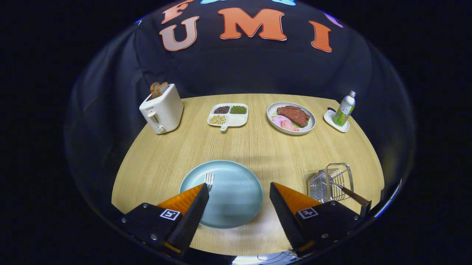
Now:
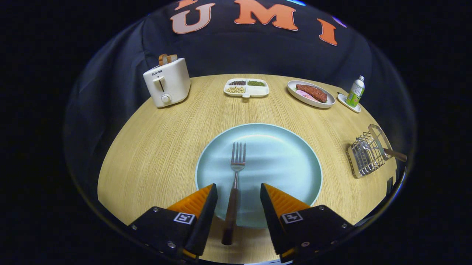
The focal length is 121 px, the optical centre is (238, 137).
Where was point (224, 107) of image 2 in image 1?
[206, 138]
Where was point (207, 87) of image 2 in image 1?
[196, 113]
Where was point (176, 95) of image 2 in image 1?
[169, 125]
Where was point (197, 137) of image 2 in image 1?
[183, 165]
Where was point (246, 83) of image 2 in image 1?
[229, 110]
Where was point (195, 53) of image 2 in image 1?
[188, 72]
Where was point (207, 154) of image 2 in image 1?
[187, 181]
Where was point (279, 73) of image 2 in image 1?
[269, 90]
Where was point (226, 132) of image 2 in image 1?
[199, 166]
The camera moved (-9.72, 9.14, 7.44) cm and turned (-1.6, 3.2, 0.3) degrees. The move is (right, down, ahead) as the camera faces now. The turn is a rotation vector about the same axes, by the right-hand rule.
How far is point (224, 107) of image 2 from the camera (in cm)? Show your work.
In image 1: (206, 138)
Lens distortion: too large to triangulate
Depth ≈ 34.0 cm
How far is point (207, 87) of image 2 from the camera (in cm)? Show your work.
In image 1: (196, 113)
Lens distortion: too large to triangulate
Depth ≈ 45.2 cm
